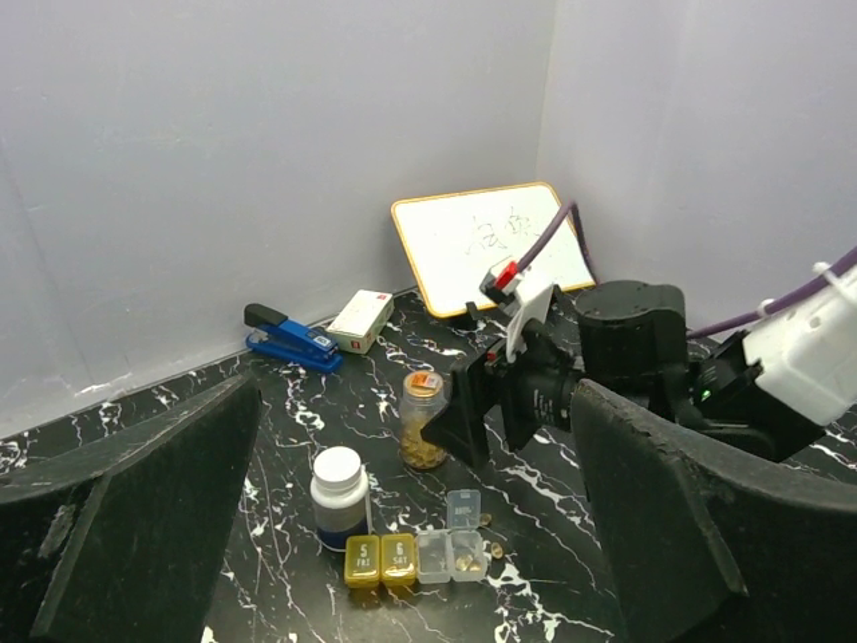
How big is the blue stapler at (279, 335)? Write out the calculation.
Actual size ≈ 14.7 cm
Opposite edges: (243, 322), (341, 359)
Apparent size = √((341 − 243)² + (359 − 322)²) = 105 px
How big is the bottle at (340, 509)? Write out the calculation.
Actual size ≈ 9.4 cm
Opposite edges: (337, 446), (343, 551)
Apparent size = √((343 − 337)² + (551 − 446)²) = 105 px
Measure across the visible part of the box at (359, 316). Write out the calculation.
Actual size ≈ 6.5 cm
Opposite edges: (345, 305), (380, 333)
Apparent size = √((380 − 345)² + (333 − 305)²) = 45 px
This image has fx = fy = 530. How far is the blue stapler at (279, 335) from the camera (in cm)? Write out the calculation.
Distance = focal length × actual size ÷ apparent size = 530 × 14.7 ÷ 105 = 74.2 cm
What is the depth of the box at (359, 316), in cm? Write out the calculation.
Distance = focal length × actual size ÷ apparent size = 530 × 6.5 ÷ 45 = 76.6 cm
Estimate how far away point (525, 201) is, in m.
0.883
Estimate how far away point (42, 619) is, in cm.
6.8
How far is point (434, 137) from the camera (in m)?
0.823
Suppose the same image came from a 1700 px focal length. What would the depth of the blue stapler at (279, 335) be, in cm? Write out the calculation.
Distance = focal length × actual size ÷ apparent size = 1700 × 14.7 ÷ 105 = 238.0 cm
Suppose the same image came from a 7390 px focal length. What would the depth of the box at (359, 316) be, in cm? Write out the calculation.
Distance = focal length × actual size ÷ apparent size = 7390 × 6.5 ÷ 45 = 1067.4 cm
